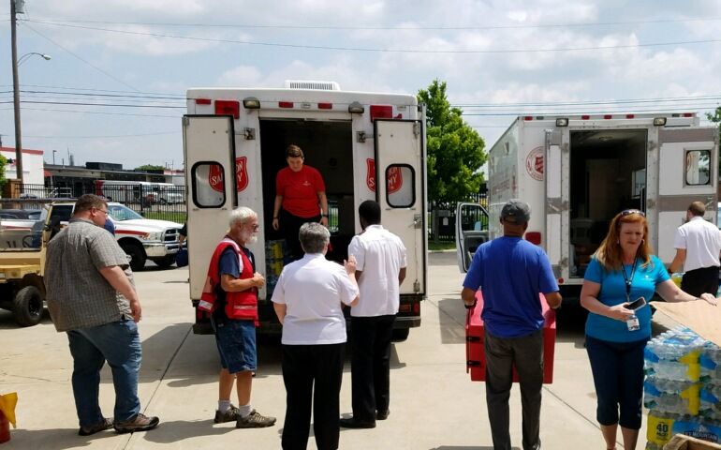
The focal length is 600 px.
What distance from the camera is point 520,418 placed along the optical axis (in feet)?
16.0

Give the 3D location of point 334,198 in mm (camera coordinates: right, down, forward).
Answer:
(-457, -473, 10578)

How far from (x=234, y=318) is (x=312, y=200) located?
2431 millimetres

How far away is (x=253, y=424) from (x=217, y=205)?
2.37 m

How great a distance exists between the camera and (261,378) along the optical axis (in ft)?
20.0

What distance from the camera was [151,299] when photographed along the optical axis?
11.4m

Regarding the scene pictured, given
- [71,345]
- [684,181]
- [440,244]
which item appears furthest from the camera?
[440,244]

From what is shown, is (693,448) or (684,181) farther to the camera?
(684,181)

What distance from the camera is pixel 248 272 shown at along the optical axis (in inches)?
185

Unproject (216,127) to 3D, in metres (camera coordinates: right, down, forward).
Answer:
(-1.46, -0.98, 6.04)

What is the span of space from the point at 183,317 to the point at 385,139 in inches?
205

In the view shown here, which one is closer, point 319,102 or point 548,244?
point 319,102

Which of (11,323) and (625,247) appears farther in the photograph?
(11,323)

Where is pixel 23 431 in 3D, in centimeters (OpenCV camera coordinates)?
(-268, 164, 474)

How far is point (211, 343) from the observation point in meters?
7.82

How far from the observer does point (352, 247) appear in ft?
15.4

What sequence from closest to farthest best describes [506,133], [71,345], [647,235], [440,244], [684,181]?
[647,235] < [71,345] < [684,181] < [506,133] < [440,244]

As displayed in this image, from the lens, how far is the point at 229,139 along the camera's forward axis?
606cm

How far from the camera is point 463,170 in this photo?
22.9 m

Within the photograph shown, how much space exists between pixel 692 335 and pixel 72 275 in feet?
13.5

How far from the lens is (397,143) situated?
6.25 m

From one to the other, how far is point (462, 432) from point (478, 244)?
24.9 ft

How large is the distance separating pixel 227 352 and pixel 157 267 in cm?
1348
